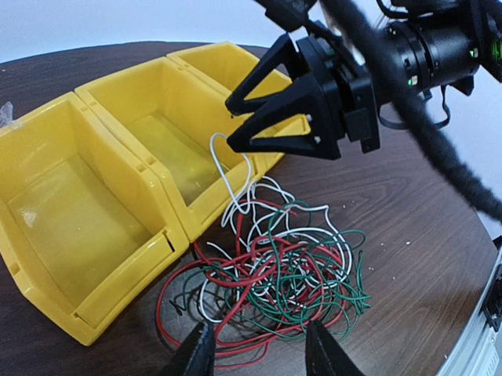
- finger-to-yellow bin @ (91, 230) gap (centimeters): 19.5
